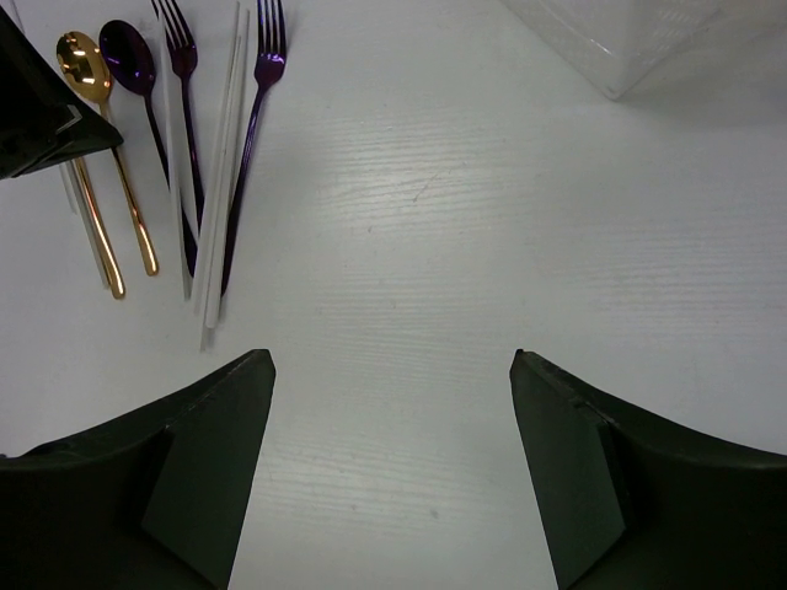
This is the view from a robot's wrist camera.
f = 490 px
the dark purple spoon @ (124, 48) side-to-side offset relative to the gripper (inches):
left: 7.9
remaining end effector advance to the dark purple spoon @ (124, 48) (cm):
29.2
